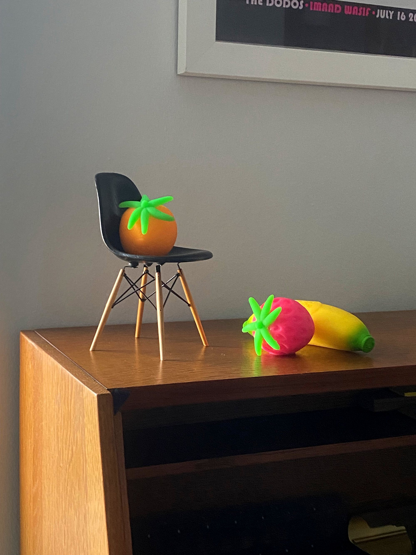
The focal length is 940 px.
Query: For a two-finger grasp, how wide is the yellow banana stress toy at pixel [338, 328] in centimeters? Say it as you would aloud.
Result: three centimetres
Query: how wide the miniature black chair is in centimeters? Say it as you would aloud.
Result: eight centimetres
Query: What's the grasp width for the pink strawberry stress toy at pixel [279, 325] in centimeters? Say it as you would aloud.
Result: four centimetres
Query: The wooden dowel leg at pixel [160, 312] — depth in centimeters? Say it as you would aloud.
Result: sixty-eight centimetres
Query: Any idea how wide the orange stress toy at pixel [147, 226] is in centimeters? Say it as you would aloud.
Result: four centimetres
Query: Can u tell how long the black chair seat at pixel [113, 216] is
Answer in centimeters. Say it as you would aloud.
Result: nine centimetres
